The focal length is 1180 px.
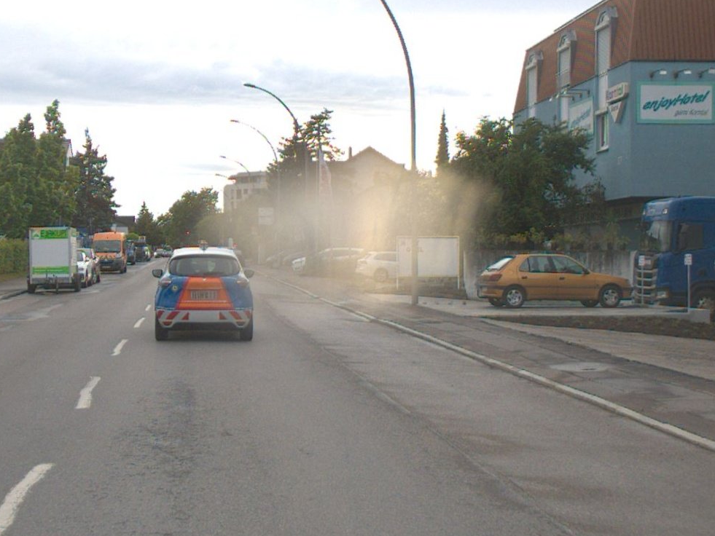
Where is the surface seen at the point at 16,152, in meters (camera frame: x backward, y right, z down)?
(-65.18, -19.29, -6.25)

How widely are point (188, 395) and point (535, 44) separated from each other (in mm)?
48299

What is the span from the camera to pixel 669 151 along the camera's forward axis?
1783 inches

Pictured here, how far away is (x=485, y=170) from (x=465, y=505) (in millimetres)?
38561

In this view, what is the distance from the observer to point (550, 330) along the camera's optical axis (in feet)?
74.8

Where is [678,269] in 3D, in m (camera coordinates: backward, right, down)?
(-35.71, 9.36, 0.03)

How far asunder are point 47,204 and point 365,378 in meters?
54.1

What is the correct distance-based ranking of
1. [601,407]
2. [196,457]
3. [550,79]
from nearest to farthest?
[196,457] < [601,407] < [550,79]

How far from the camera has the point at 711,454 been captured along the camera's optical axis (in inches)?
392

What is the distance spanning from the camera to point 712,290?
35869 mm

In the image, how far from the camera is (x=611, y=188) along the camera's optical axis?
4724cm

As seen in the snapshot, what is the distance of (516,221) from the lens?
45.6m

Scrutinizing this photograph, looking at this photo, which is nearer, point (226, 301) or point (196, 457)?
point (196, 457)

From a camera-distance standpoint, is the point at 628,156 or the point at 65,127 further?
the point at 65,127

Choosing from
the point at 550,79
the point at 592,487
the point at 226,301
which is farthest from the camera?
the point at 550,79

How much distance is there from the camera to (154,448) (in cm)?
919

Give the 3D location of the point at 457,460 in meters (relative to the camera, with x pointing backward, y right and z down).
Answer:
(-8.86, 0.73, 1.36)

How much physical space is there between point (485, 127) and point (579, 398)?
3393 centimetres

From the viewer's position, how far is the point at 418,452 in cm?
908

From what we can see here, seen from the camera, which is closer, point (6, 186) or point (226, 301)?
point (226, 301)

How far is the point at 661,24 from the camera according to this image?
45.5 metres

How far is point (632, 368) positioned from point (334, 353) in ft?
14.0

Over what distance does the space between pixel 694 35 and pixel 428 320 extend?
2463 centimetres
